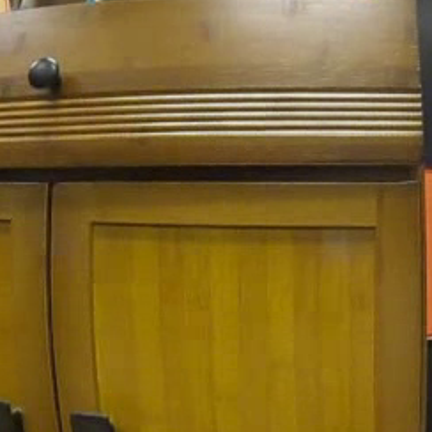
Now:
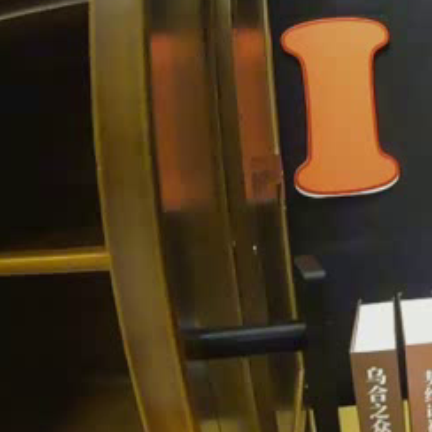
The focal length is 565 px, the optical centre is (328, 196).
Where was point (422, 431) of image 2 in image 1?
out of view
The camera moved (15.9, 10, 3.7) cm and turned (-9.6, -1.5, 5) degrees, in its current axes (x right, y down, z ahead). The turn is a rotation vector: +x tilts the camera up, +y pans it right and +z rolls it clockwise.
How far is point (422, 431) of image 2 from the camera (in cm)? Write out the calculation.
Match in image 1: out of view, so can't triangulate
Depth by eye ≈ 44.6 cm
